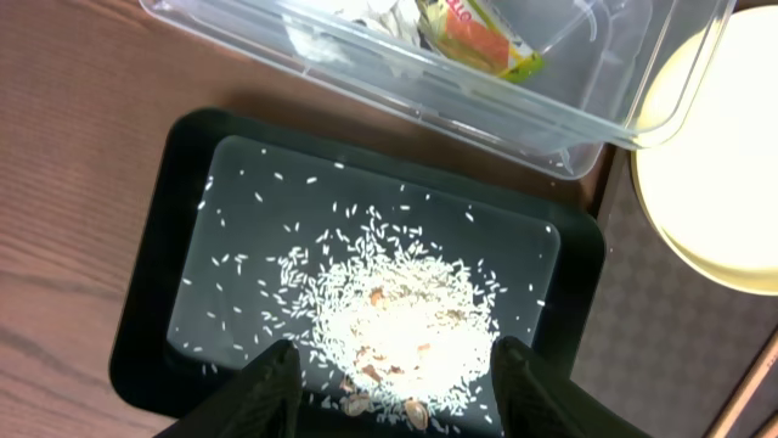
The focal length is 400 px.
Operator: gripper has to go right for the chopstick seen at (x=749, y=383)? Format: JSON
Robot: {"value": true}
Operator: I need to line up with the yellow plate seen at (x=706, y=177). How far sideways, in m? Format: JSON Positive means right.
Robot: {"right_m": 0.219}
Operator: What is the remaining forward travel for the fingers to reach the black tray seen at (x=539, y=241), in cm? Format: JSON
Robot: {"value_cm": 16.8}
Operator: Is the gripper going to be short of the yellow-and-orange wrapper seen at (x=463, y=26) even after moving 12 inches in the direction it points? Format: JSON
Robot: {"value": false}
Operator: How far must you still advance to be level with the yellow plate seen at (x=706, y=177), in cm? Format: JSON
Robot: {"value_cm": 18.6}
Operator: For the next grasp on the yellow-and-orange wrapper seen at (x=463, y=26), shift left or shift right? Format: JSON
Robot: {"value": "right"}
